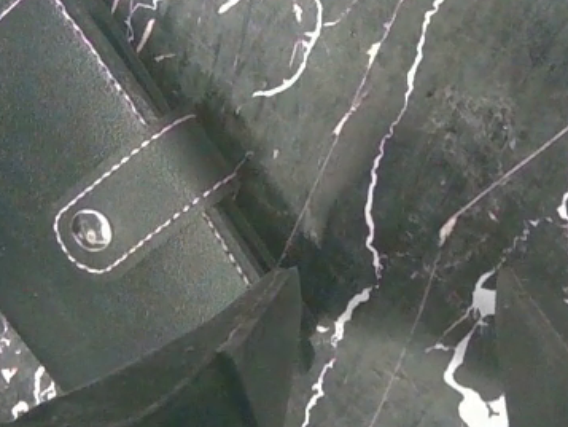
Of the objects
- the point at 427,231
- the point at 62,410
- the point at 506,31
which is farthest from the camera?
the point at 427,231

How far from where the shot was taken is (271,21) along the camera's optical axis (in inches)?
6.16

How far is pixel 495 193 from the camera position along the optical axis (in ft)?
0.479

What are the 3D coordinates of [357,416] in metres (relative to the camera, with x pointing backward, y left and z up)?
(-0.178, -0.019, -0.052)

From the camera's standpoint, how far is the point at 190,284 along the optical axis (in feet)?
0.537

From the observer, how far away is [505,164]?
143 mm

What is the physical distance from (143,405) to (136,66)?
102 millimetres

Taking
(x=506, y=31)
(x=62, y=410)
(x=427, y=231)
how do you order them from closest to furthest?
1. (x=62, y=410)
2. (x=506, y=31)
3. (x=427, y=231)

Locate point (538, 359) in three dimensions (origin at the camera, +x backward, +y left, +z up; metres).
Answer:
(-0.095, -0.036, -0.021)

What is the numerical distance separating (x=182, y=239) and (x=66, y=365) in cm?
5.3

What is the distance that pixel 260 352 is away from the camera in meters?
0.110

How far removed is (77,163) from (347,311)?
71mm

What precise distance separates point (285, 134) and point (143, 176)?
33mm

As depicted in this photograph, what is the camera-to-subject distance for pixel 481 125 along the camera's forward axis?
0.143 meters

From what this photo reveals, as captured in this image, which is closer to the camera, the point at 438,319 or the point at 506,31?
the point at 506,31

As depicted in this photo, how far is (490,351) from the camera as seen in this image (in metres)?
0.157

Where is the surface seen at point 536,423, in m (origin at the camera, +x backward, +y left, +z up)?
(-0.097, -0.037, -0.031)

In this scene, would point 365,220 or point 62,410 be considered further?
point 365,220

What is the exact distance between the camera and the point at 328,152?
0.160 metres

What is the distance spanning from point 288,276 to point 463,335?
47 millimetres

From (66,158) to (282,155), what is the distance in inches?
1.88

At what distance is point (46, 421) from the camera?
73 mm

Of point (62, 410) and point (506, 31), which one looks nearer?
point (62, 410)
